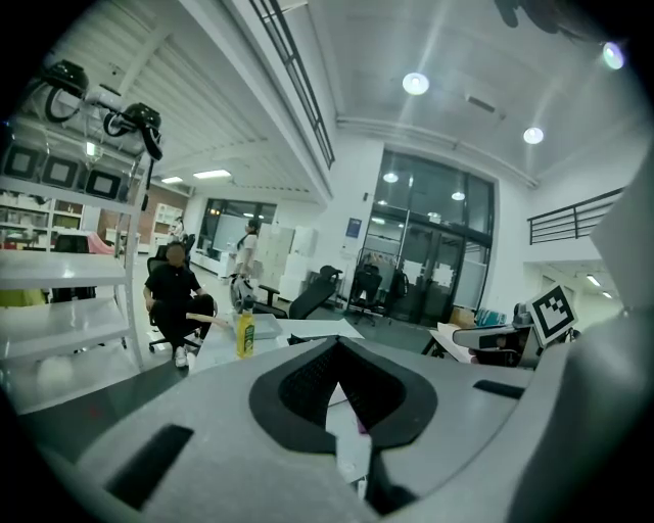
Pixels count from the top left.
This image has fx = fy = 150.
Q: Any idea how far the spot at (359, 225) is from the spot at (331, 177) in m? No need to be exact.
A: About 1.5 meters
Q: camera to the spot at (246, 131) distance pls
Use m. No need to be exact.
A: About 1.7 meters
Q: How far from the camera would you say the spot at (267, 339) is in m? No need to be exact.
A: About 0.6 meters
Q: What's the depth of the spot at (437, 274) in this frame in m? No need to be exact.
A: About 3.4 meters
